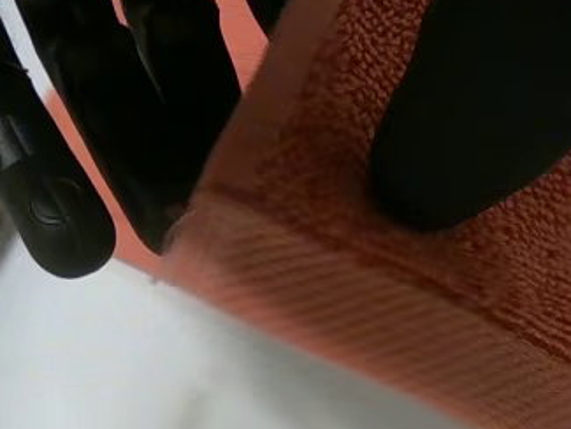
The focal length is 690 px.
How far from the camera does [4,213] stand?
0.324 metres

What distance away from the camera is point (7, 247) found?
0.325 metres

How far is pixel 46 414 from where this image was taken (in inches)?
10.48

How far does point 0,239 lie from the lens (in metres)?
0.324

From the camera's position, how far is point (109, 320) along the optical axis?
26.6 cm

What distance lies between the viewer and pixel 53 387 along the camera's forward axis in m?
0.270
